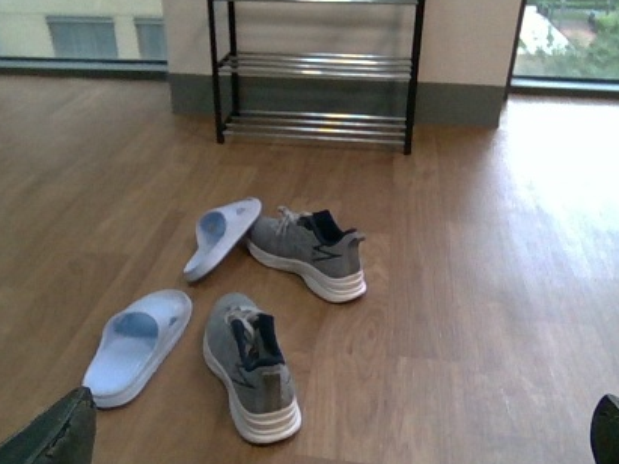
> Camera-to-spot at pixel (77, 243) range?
About 118.4 cm.
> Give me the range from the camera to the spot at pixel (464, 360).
About 88.0 cm.
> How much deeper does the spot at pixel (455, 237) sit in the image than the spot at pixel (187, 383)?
About 39.0 cm.
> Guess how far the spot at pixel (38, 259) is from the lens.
About 112.3 cm.
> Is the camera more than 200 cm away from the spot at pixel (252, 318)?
No.
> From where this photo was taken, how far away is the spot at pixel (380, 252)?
About 117.0 cm.
